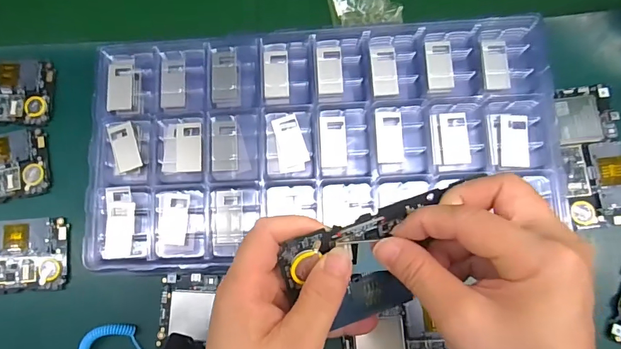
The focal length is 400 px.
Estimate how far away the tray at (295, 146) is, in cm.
34.8
